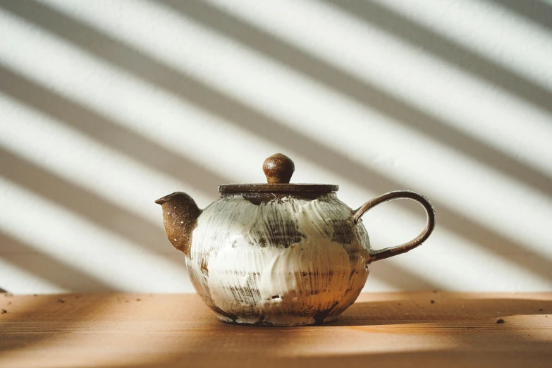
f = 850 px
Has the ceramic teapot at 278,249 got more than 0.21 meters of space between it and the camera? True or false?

true

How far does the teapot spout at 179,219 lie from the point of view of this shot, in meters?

around 0.526 meters

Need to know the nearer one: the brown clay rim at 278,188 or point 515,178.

the brown clay rim at 278,188

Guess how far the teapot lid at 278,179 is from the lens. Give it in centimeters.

around 52.6 centimeters

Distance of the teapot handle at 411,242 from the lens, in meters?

around 0.524 meters

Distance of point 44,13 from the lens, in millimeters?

around 674 millimeters

